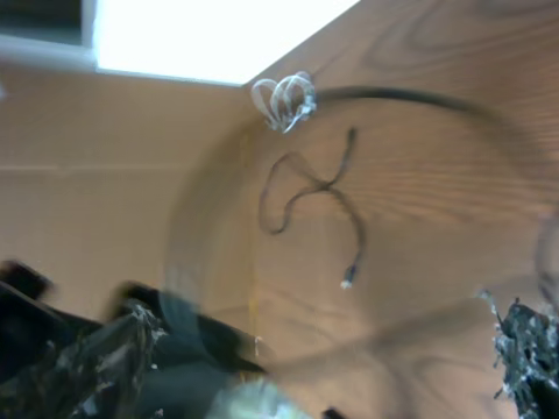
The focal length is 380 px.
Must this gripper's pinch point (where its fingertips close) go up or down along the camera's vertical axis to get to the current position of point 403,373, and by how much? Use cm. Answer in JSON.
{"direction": "down", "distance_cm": 21.3}

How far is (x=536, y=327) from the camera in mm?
76

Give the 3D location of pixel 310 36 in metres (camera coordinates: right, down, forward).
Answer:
(0.060, -0.331, 0.718)

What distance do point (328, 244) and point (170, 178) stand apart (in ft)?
1.502

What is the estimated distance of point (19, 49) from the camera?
0.815 m

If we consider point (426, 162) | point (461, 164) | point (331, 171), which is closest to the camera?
point (461, 164)

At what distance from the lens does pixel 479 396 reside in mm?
440

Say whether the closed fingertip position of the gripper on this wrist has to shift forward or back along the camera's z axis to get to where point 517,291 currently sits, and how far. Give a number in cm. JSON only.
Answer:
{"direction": "forward", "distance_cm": 29.5}

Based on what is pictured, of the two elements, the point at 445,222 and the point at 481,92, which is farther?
the point at 445,222

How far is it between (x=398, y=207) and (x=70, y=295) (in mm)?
737

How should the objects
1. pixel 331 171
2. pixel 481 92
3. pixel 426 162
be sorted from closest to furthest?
pixel 481 92
pixel 426 162
pixel 331 171

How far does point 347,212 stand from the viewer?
0.650m

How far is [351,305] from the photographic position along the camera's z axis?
66.1cm

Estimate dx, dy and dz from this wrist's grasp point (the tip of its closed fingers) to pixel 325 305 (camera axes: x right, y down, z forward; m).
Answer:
(0.083, 0.153, 0.641)

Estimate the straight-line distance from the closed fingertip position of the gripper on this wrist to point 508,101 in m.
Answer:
0.404

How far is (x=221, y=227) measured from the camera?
1.015 metres

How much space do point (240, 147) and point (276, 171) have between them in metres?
0.197

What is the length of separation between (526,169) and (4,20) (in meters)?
0.984

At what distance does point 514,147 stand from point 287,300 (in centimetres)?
61.3

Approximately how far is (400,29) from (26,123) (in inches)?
30.01

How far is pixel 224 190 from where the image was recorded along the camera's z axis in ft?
3.332

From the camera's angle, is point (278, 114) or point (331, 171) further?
point (278, 114)

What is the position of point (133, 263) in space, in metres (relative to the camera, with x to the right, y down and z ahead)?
(-0.342, 0.128, 0.921)

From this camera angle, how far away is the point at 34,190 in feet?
2.729

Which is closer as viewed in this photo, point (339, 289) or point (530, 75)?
point (530, 75)

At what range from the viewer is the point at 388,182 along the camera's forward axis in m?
0.556

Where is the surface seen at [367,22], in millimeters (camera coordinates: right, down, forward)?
(137, -290, 572)
